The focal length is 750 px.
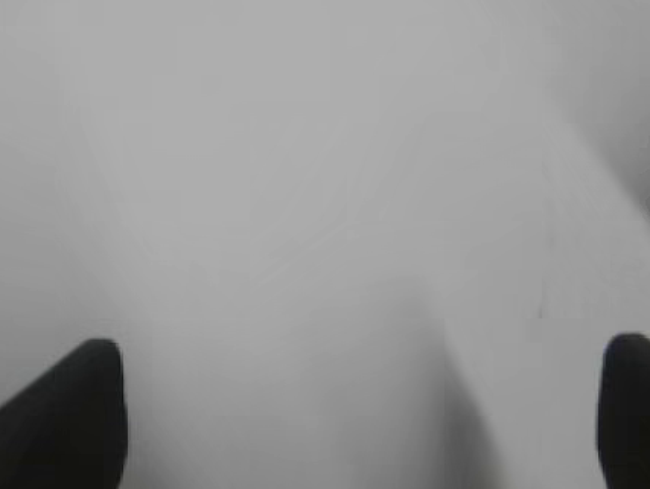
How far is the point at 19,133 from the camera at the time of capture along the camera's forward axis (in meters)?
0.188

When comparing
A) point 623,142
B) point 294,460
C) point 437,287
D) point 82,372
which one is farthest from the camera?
point 623,142

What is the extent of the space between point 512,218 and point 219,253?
7.5 centimetres

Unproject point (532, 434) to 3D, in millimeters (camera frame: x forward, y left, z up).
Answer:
(162, -44, -40)

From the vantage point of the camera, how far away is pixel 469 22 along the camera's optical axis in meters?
0.231

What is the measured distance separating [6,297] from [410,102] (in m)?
0.114

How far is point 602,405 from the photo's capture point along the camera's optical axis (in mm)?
121

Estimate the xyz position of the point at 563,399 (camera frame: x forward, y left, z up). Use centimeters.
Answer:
(16.7, -5.2, -3.4)

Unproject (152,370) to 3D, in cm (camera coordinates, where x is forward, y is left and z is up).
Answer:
(15.9, 3.5, -2.6)

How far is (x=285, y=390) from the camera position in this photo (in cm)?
16.0

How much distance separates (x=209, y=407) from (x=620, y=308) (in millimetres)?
99

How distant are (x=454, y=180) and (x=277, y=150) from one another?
1.85 inches

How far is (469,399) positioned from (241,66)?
0.109 meters

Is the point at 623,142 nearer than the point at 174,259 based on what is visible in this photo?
No

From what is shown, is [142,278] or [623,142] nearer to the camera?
[142,278]

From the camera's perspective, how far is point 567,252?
0.616 feet

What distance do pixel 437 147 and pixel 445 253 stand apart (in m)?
0.034

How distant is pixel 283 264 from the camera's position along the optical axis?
17.6 centimetres

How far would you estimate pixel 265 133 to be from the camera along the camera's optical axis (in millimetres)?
197

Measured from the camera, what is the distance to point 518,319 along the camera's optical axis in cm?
17.6

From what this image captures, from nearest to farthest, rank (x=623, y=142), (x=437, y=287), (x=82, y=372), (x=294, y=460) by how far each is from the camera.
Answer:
(x=82, y=372)
(x=294, y=460)
(x=437, y=287)
(x=623, y=142)

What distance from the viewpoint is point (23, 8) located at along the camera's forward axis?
0.211m

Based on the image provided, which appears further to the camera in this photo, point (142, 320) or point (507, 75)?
point (507, 75)
